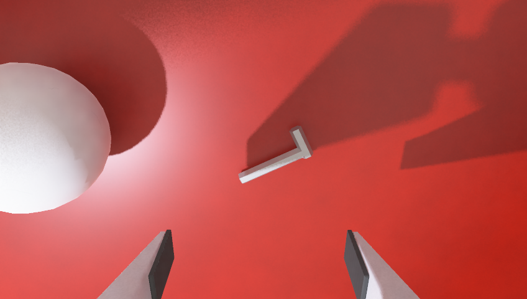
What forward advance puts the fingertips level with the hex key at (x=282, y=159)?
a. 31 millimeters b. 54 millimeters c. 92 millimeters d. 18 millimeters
b
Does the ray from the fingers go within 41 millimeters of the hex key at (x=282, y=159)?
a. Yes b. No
a
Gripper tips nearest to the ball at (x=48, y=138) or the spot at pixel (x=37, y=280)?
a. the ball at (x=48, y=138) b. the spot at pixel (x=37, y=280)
a
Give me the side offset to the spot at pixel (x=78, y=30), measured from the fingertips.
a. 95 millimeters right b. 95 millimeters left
b
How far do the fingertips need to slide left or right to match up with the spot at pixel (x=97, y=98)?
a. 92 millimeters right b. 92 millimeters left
b
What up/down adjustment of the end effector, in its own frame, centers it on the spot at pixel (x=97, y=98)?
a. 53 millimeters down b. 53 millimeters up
b
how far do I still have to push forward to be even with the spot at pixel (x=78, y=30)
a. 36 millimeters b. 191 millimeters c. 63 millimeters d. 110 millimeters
c
